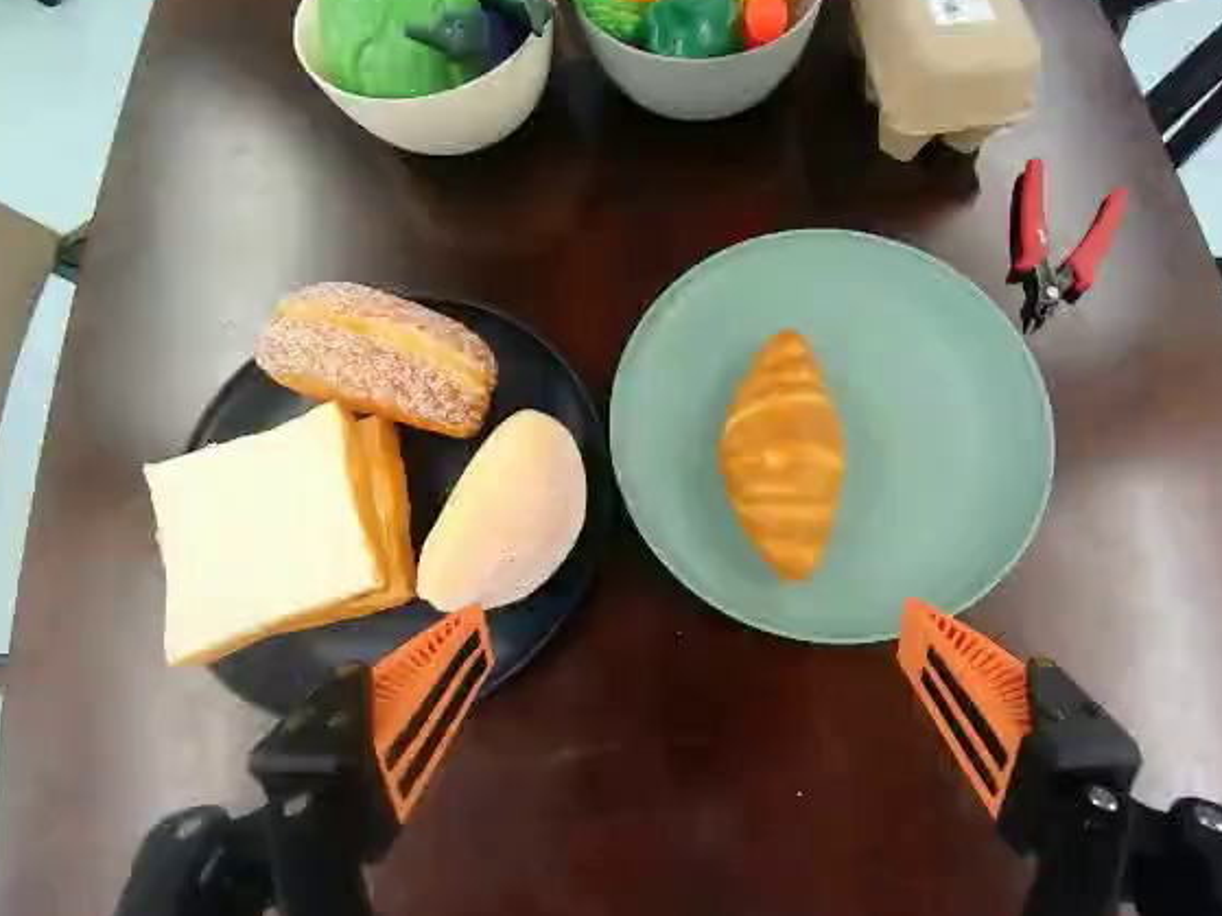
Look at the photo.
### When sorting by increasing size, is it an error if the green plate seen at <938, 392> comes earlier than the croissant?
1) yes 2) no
1

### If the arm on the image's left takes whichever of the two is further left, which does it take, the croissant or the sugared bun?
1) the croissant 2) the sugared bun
2

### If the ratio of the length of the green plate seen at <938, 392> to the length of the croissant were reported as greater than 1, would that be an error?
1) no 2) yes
1

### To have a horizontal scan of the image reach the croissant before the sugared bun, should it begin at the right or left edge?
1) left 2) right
2

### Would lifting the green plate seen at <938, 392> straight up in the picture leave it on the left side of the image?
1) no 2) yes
1

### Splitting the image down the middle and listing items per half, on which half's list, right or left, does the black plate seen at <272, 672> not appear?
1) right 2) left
1

